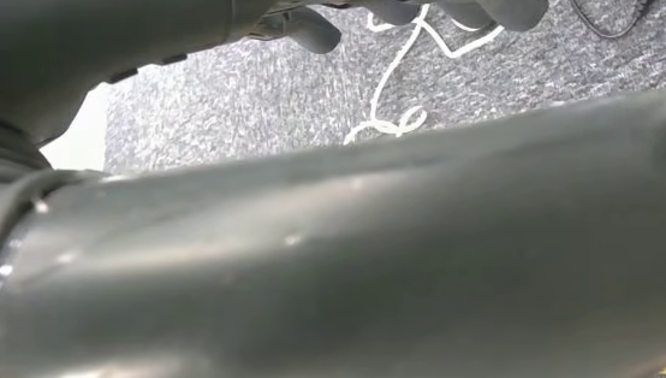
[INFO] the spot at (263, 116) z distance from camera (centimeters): 91
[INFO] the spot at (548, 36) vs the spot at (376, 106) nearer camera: spot at (548, 36)
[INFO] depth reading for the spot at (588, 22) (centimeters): 54
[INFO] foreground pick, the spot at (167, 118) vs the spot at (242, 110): spot at (242, 110)
